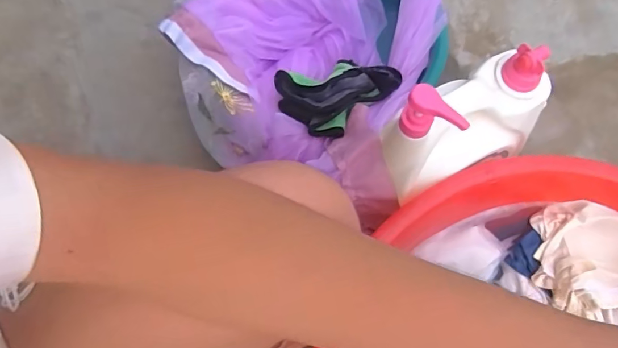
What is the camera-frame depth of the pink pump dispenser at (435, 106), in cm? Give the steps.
Opposite edges: (398, 123), (469, 123)
Actual size parallel to the image plane ≈ 7.2 cm
Size in pixels = 469 − 398 = 71 px
Focal length ≈ 450 px
Distance = focal length × actual size ÷ size in pixels = 450 × 7.2 ÷ 71 = 45.6 cm
